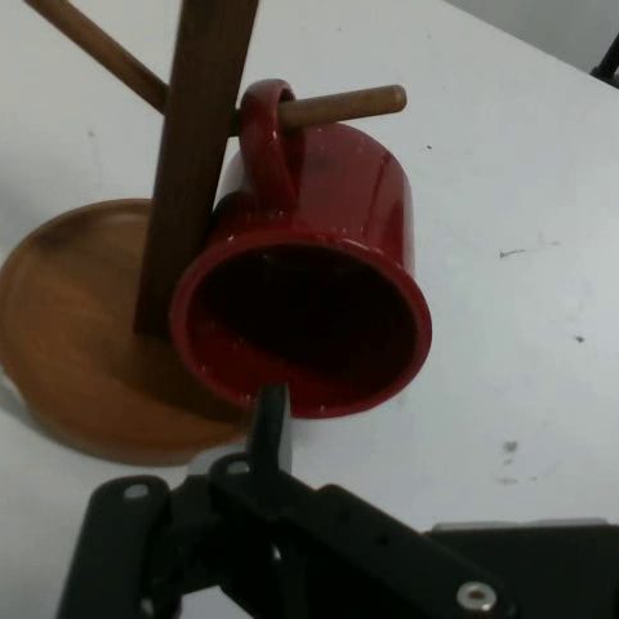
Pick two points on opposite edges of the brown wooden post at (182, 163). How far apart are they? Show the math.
Physical size: about 2.2 cm
Endpoints: (158, 158), (219, 171)
Apparent size = sqrt((219 - 158)^2 + (171 - 158)^2) = 62 px
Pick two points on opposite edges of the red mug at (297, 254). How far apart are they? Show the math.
Physical size: about 8.4 cm
Endpoints: (212, 225), (425, 299)
Apparent size = sqrt((425 - 212)^2 + (299 - 225)^2) = 225 px
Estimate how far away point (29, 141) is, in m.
0.437
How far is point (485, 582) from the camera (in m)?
0.096
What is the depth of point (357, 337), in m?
0.346
